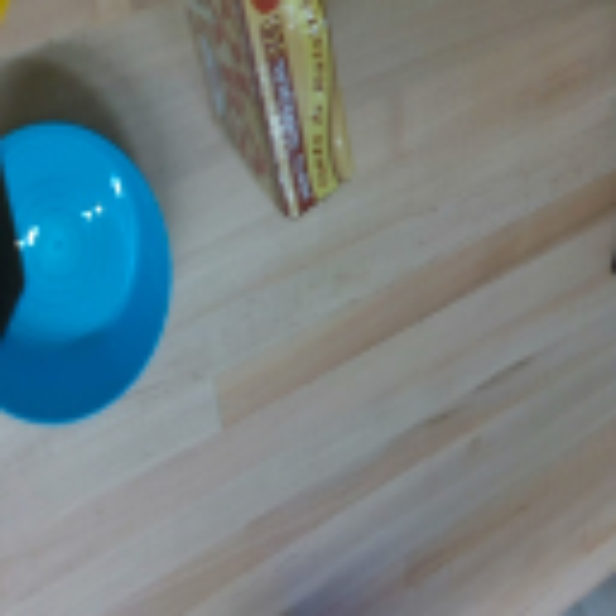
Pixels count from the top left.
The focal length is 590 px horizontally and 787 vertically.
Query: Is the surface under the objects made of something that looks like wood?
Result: Yes, it has a wood-grain look with visible planks.
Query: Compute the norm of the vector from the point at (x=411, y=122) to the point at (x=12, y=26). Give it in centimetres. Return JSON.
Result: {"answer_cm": 27}
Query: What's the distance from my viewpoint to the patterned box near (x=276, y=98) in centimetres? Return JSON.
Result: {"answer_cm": 28}
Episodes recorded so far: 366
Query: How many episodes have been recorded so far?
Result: 366 episodes
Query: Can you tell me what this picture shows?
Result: It shows a blue bowl and a red and yellow printed box on a light wooden surface, with a dark object partly in view at the left edge.
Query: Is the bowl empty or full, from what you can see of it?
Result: The visible part of the bowl looks empty.
